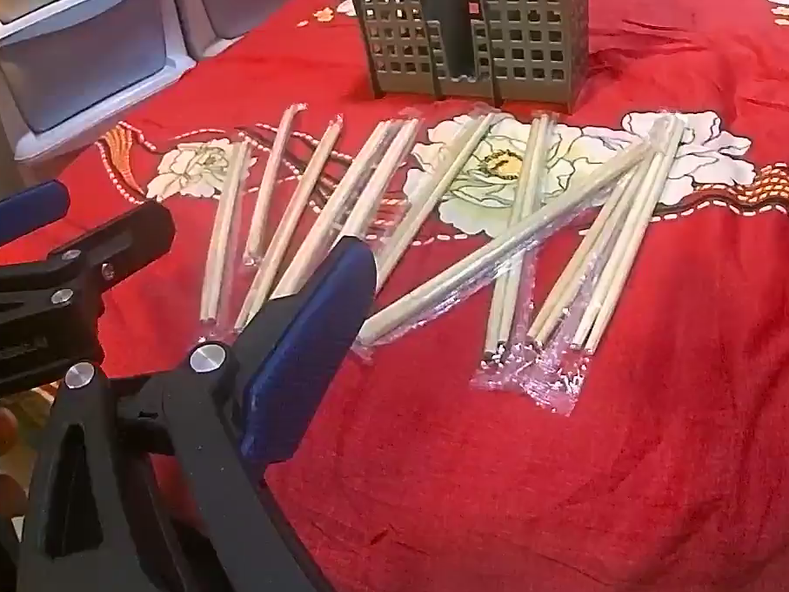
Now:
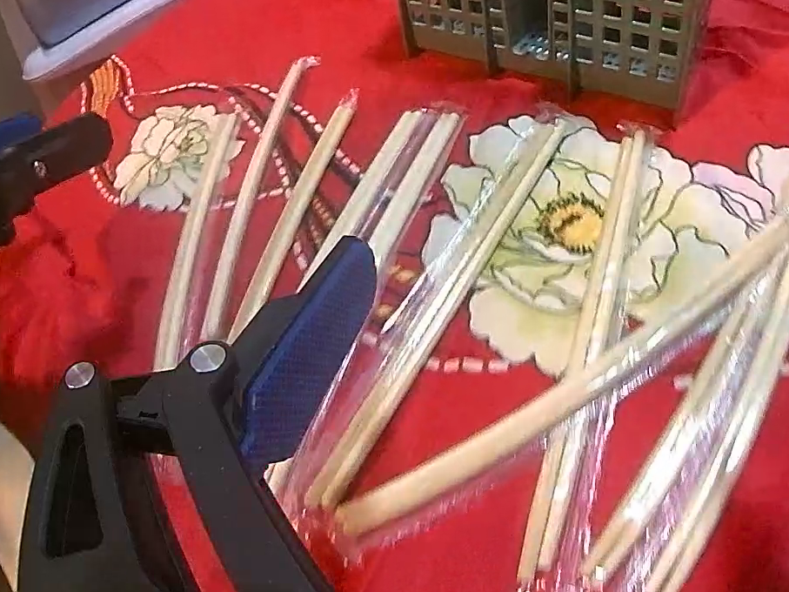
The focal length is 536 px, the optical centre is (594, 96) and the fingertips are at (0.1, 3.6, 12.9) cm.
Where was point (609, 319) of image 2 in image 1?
[531, 207]
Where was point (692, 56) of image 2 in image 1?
[577, 66]
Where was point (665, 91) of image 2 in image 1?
[559, 90]
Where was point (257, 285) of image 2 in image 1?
[284, 224]
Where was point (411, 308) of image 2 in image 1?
[398, 218]
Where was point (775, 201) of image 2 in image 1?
[642, 139]
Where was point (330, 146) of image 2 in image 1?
[326, 149]
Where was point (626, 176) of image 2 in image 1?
[537, 139]
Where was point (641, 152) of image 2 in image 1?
[545, 126]
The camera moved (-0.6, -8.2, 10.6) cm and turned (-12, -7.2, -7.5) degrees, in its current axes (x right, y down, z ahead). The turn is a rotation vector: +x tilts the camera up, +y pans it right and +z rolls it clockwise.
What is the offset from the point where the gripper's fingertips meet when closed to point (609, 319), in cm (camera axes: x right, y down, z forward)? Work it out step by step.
Match in image 1: (531, 207)
Lens distortion: small
With the camera's turn undone = (531, 207) rotated by (12, 7.2, 7.5) degrees = (593, 88)
Shift in y = 88 - 319 = -231 px
Pixels from centre = 88 - 96 = -8 px
Depth = (focal length * move down - pixels from centre * move ahead) / shift = (536 * (-8.2) - (-8) * 10.6) / (-231) = (-4395.2 - (-84.8)) / (-231) = -4310.4 / (-231) = 18.7 cm
Right of the camera ~ 0.5 cm
Down from the camera ~ 8.3 cm
Offset = (right, down, depth) - fingertips = (0.5, 8.3, 18.7) - (0.1, 3.6, 12.9) = (0.4, 4.7, 5.8) cm
Between the fingers? no
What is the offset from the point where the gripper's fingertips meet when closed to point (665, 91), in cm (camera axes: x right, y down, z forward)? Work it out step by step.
Match in image 1: (559, 90)
Lens distortion: small
With the camera's turn undone = (559, 90) rotated by (12, 7.2, 7.5) degrees = (635, -24)
Shift in y = -24 - 91 = -115 px
Pixels from centre = -24 - 96 = -120 px
Depth = (focal length * move down - pixels from centre * move ahead) / shift = (536 * (-8.2) - (-120) * 10.6) / (-115) = (-4395.2 - (-1272)) / (-115) = -3123.2 / (-115) = 27.2 cm
Right of the camera = (x - centre x) * depth / focal length = (665 - 594) * 27.2 / 536 = 3.6 cm
Down from the camera = (y - centre y) * depth / focal length = (91 - 96) * 27.2 / 536 = -0.3 cm
Offset = (right, down, depth) - fingertips = (3.6, -0.3, 27.2) - (0.1, 3.6, 12.9) = (3.5, -3.9, 14.3) cm
Between the fingers? no
